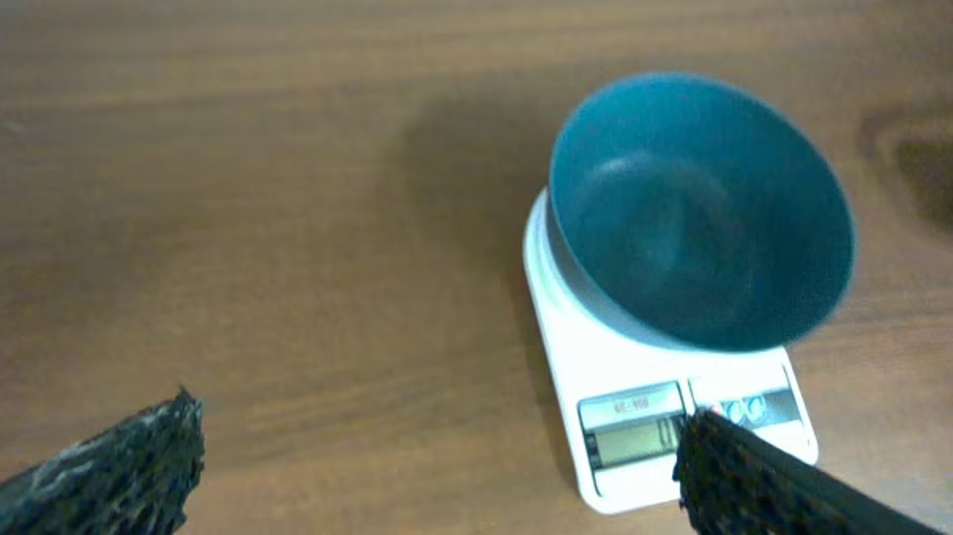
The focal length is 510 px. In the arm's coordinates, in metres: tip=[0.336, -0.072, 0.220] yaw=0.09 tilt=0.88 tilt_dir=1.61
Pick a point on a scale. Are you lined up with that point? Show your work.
Scale: pixel (631, 385)
Where the gripper would land, going straight down: (420, 466)
Offset right in the image ≈ 0.127 m
Offset up in the image ≈ 0.046 m
Image right, in the arm's axes = (cos(yaw), sin(yaw)) = (cos(0.09), sin(0.09)) = (0.996, 0.090)
Image up, in the arm's axes = (-sin(yaw), cos(yaw)) = (-0.090, 0.996)
Move = offset right * image right + offset up * image up = 0.127 * (0.996, 0.090) + 0.046 * (-0.090, 0.996) = (0.122, 0.057) m
Target = tip + move = (0.336, -0.072) + (0.122, 0.057) = (0.458, -0.015) m
Length of the move = sqrt(0.122^2 + 0.057^2) = 0.135 m
Lined up (within 0.02 m)? 0.135 >= 0.02, so no
